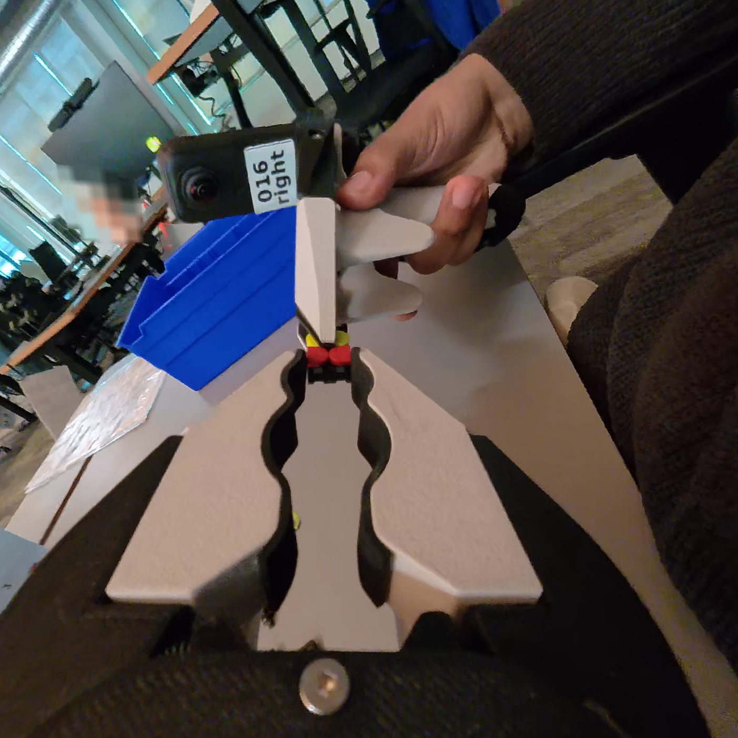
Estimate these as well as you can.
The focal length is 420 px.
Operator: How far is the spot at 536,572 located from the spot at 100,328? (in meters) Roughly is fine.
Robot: 3.25 meters
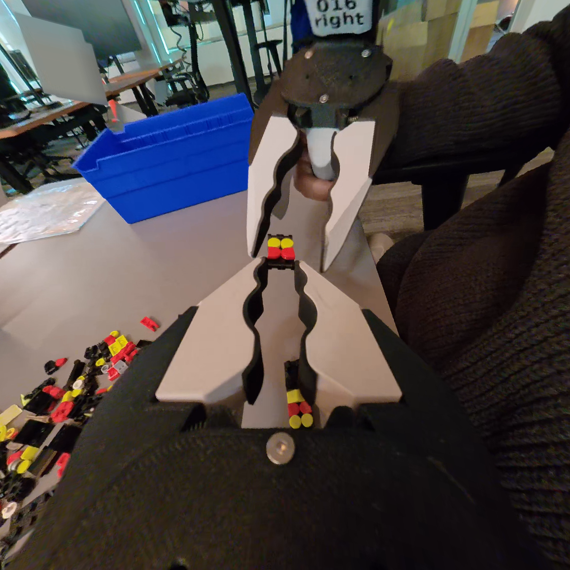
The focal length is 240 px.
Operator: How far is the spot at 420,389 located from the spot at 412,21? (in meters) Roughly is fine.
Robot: 4.77 meters
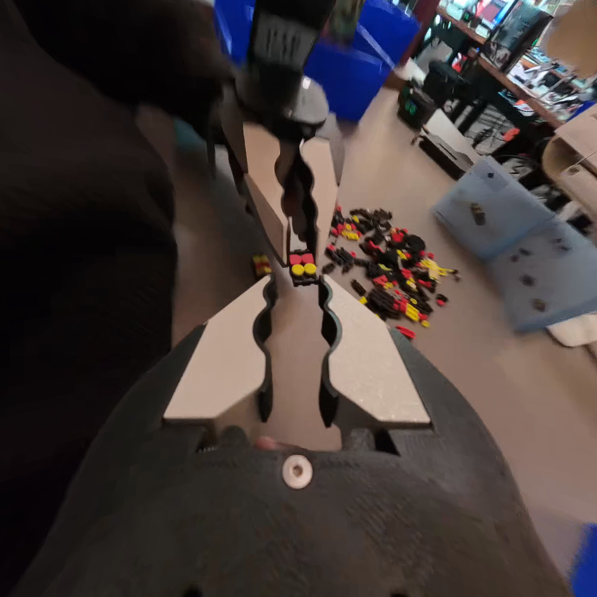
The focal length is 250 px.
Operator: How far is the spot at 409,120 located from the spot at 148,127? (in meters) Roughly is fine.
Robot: 0.61 meters
